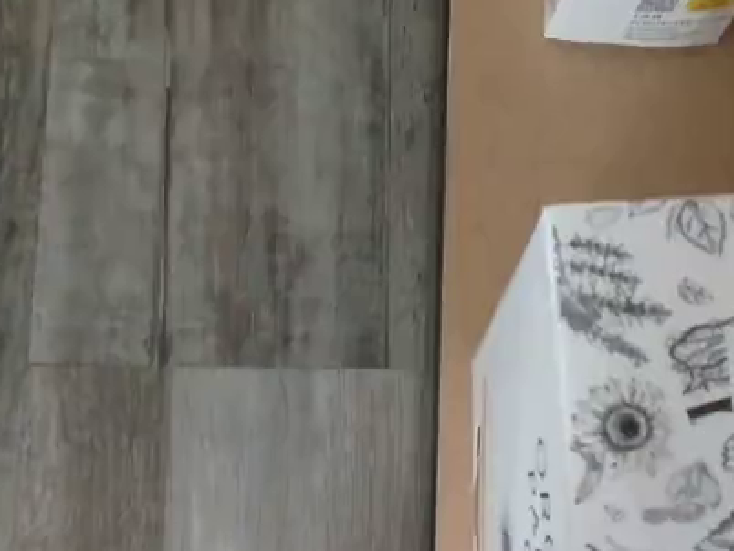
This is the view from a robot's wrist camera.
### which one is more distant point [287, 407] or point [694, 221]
The farther one is point [287, 407].

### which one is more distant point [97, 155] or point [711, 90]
The farther one is point [97, 155].

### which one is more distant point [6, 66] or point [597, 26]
The farther one is point [6, 66].

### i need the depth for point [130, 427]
Around 41.8 centimetres.

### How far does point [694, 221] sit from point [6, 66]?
Just about 34.9 centimetres.

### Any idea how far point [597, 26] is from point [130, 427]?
It comes to 22.2 centimetres.

